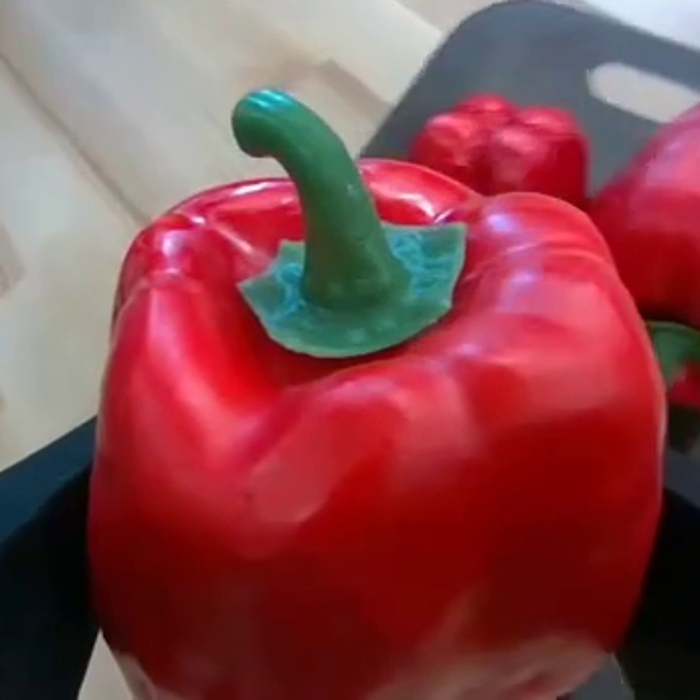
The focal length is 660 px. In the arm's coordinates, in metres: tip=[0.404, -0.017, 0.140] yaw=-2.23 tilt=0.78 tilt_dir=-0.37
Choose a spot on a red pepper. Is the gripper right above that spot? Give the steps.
Red pepper: pixel (373, 427)
Spot straight below the gripper: (356, 446)
Error right in the picture ≈ 0.010 m
Error up in the picture ≈ -0.008 m (as if seen from straight overhead; perspective puts the point's pixel above the landing spot)
Picture right, in the arm's axes = (cos(yaw), sin(yaw)) = (cos(-2.23), sin(-2.23)) = (-0.612, -0.790)
Picture up, in the arm's axes = (-sin(yaw), cos(yaw)) = (0.790, -0.612)
Move = error right × picture right + error up × picture up = 0.010 × (-0.612, -0.790) + (-0.008) × (0.790, -0.612) = (-0.012, -0.003) m
Goal = tip + move = (0.404, -0.017) + (-0.012, -0.003) = (0.392, -0.020) m
Length of the move = √((-0.012)² + (-0.003)²) = 0.012 m
Lined up (within 0.02 m)? 0.012 < 0.02, so yes
